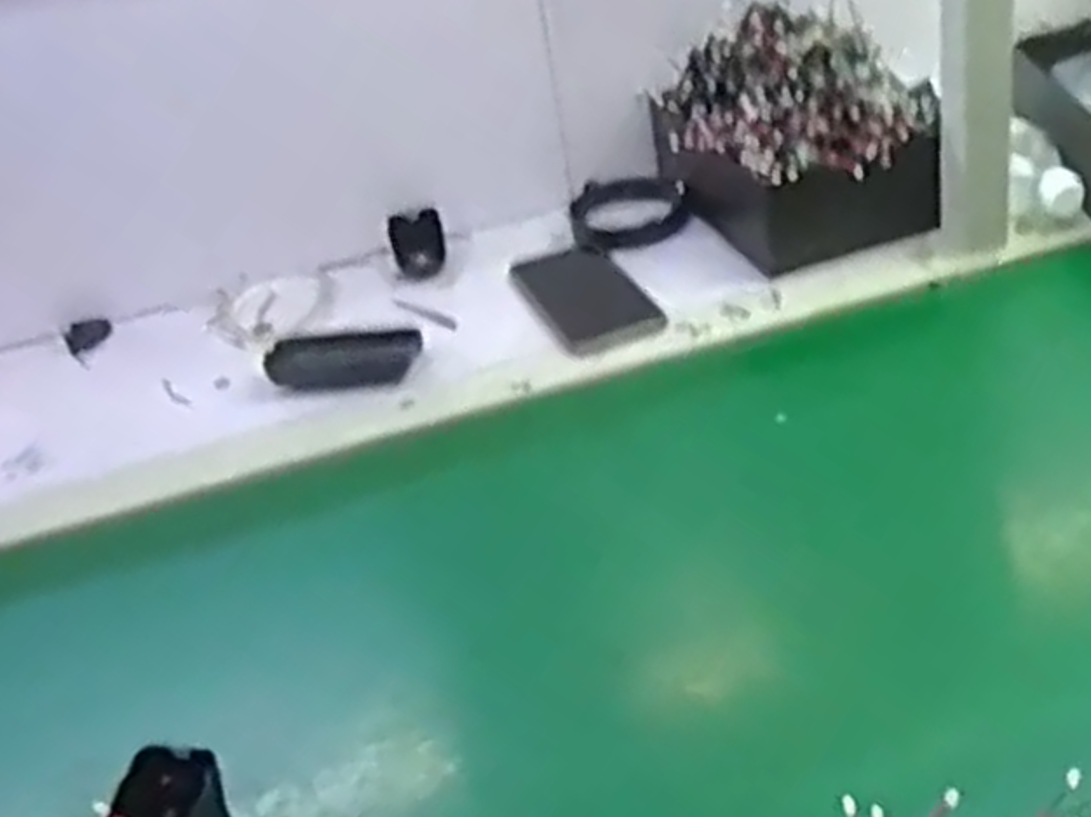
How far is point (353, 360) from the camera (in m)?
0.928
